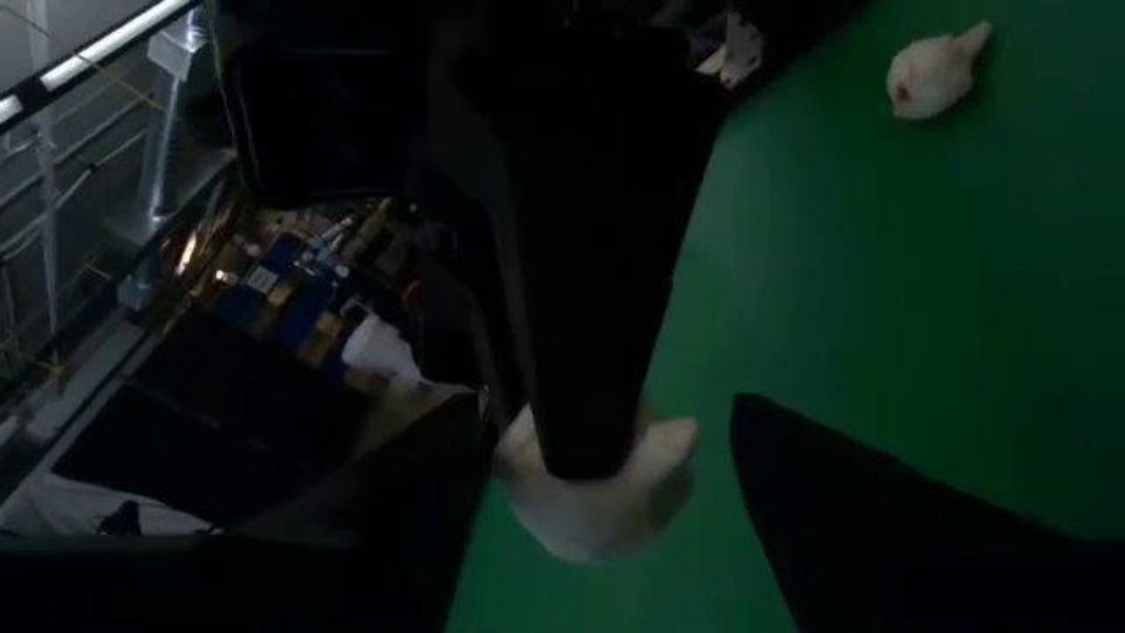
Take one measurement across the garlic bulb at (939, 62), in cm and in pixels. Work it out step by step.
Physical size ≈ 3.9 cm
Edge pixels: (933, 38), (951, 104)
Apparent size = √((951 - 933)² + (104 - 38)²) = 68 px
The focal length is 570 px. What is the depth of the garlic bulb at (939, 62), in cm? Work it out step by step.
Depth = focal length · physical size / apparent size = 570 · 3.9 / 68 = 32.7 cm
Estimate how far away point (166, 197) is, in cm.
518.5
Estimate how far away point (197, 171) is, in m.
5.309
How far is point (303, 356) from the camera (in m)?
4.334
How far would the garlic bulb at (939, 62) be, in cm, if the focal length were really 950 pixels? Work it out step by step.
Depth = focal length · physical size / apparent size = 950 · 3.9 / 68 = 54.5 cm
